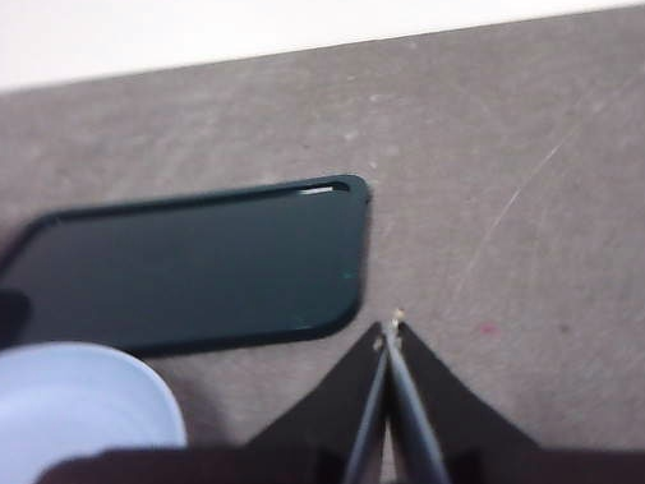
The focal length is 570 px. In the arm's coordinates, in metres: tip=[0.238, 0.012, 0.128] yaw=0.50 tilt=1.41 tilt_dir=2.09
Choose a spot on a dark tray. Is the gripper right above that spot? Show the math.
Dark tray: at (187, 266)
Where the gripper would land: below the image
Gap right in the image ≈ -0.141 m
Gap up in the image ≈ 0.208 m
Image right, in the arm's axes = (cos(yaw), sin(yaw)) = (cos(0.50), sin(0.50)) = (0.878, 0.479)
Image up, in the arm's axes = (-sin(yaw), cos(yaw)) = (-0.479, 0.878)
Move = gap right × image right + gap up × image up = -0.141 × (0.878, 0.479) + 0.208 × (-0.479, 0.878) = (-0.223, 0.115) m
Target = tip + move = (0.238, 0.012) + (-0.223, 0.115) = (0.015, 0.127) m
Length of the move = √((-0.223)² + 0.115²) = 0.251 m
Lined up (within 0.02 m)? 0.251 ≥ 0.02, so no
